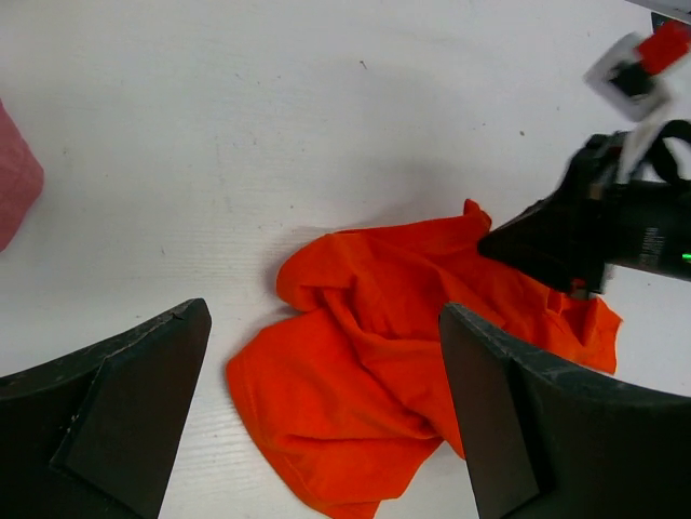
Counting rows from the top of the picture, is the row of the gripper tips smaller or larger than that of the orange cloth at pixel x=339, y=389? Smaller.
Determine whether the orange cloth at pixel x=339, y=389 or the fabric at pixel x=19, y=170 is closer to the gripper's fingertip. The orange cloth.
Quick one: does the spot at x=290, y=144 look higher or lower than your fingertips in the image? Higher.
